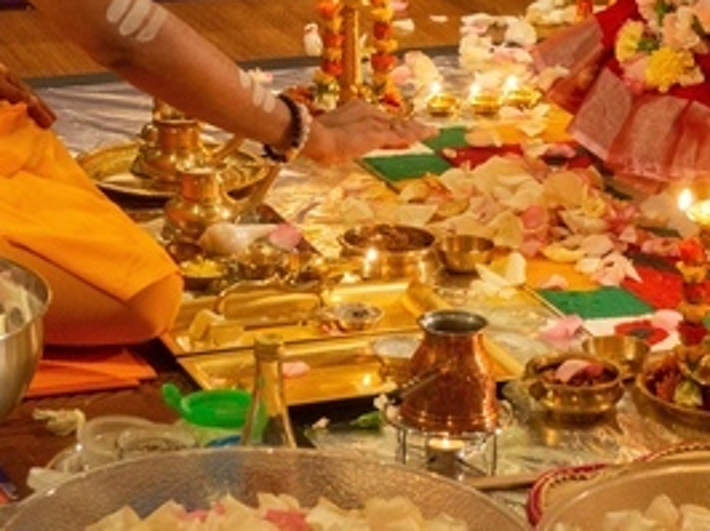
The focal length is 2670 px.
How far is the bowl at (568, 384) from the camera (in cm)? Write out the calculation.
Edges: (523, 380), (625, 380)
Real size ~ 10.1 cm
Size in the image = 625 - 523 = 102 px
Depth = focal length * real size / size in the image = 2670 * 10.1 / 102 = 264.4 cm
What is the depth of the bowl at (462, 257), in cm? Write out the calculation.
Edges: (438, 252), (492, 252)
Real size ~ 6.3 cm
Size in the image = 492 - 438 = 54 px
Depth = focal length * real size / size in the image = 2670 * 6.3 / 54 = 311.5 cm
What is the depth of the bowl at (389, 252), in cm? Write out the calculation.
Edges: (341, 251), (435, 252)
Real size ~ 10.8 cm
Size in the image = sqrt((435 - 341)**2 + (252 - 251)**2) = 94 px
Depth = focal length * real size / size in the image = 2670 * 10.8 / 94 = 306.8 cm
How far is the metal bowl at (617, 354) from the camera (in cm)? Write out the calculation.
Edges: (585, 339), (639, 370)
Real size ~ 6.3 cm
Size in the image = sqrt((639 - 585)**2 + (370 - 339)**2) = 62 px
Depth = focal length * real size / size in the image = 2670 * 6.3 / 62 = 271.3 cm
